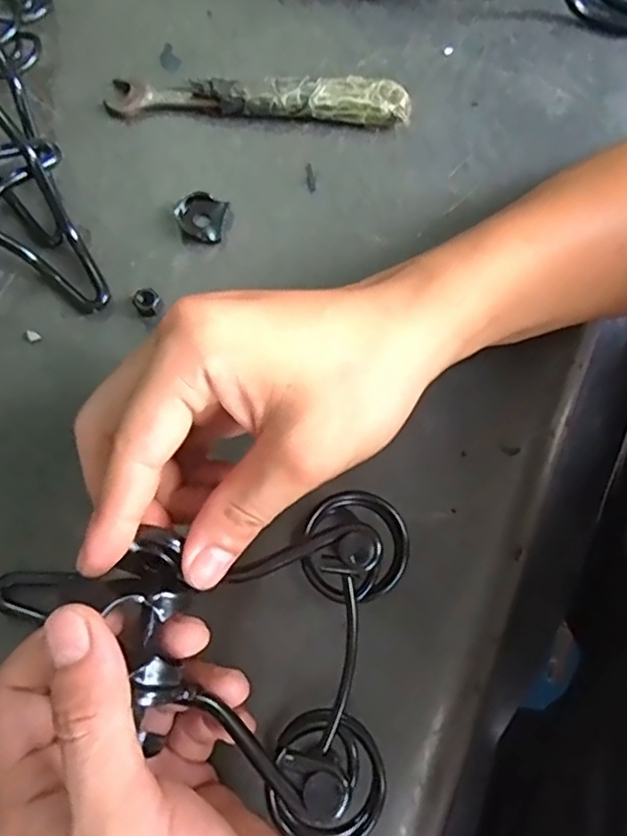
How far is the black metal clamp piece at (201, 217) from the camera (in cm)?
33.8
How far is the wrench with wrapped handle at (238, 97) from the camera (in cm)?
35.4
